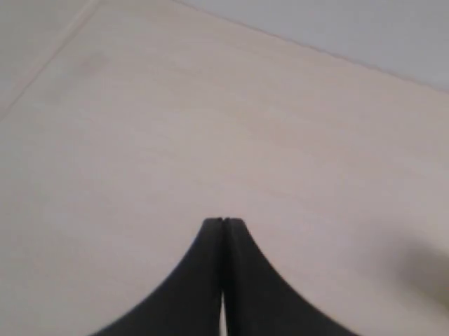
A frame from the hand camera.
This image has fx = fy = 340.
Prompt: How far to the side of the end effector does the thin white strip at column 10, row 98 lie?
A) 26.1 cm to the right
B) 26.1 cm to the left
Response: B)

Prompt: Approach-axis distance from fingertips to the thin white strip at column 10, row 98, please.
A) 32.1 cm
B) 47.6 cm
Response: A)

